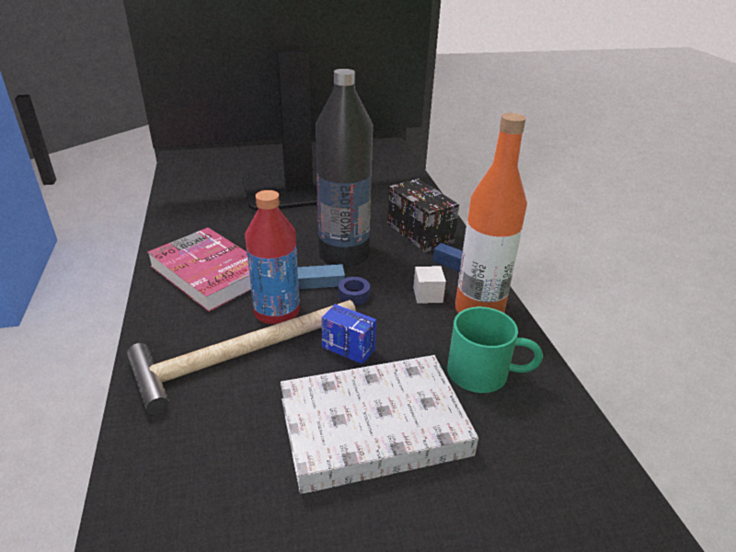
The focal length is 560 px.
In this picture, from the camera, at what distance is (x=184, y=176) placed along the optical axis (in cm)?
122.6

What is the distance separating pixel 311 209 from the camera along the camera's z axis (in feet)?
3.661

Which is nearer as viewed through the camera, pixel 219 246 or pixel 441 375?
pixel 441 375

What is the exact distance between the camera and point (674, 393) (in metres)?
1.741

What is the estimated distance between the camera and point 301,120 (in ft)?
3.542

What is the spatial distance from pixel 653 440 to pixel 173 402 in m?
1.418

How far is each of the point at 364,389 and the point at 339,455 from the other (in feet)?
0.329

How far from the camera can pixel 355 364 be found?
0.756 metres

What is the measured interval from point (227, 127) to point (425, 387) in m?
0.668

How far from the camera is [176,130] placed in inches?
41.25

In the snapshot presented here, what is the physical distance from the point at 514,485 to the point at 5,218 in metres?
1.939

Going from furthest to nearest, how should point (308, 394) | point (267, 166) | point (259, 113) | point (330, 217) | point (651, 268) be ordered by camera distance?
point (651, 268), point (267, 166), point (259, 113), point (330, 217), point (308, 394)

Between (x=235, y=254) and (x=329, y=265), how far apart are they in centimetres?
15.8

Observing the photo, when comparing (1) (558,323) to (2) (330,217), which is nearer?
(2) (330,217)

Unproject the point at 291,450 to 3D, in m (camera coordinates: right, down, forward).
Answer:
(-0.088, 0.199, 0.638)

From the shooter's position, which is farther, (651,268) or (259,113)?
(651,268)

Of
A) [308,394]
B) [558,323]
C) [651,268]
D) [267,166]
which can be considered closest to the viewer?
[308,394]

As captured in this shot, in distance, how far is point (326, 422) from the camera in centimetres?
63.3

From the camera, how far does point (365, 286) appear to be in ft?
2.861

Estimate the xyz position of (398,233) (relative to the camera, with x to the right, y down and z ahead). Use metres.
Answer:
(0.058, -0.080, 1.047)

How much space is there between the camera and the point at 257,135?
1.098m

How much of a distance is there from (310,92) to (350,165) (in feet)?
1.026

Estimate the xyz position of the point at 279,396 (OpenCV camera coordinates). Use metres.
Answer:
(-0.112, 0.153, 0.704)
